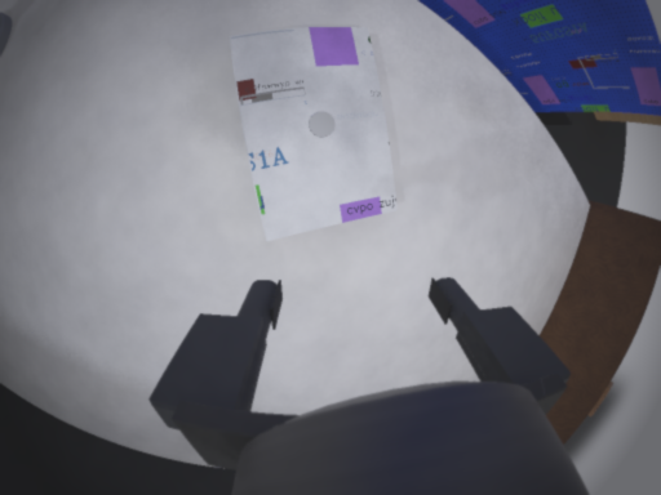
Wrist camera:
the coin at (x=322, y=124) up/down offset (gripper frame):
up by 7.6 centimetres
side offset from the gripper to the book at (x=284, y=141):
left by 4.5 centimetres
range to pixel (x=389, y=8) from gripper tips:
28.5 centimetres
vertical fingertip jog to the book at (x=284, y=141) in wrist frame:
up by 6.3 centimetres
lateral and vertical fingertip move to pixel (x=391, y=379):
right by 7.7 centimetres, down by 24.0 centimetres
the coin at (x=322, y=124) horizontal side vs hand:
left
the book at (x=284, y=141) along-axis offset from fingertips:
11.3 centimetres
Euclidean distance to pixel (x=353, y=286) from fingertips:
16.2 centimetres
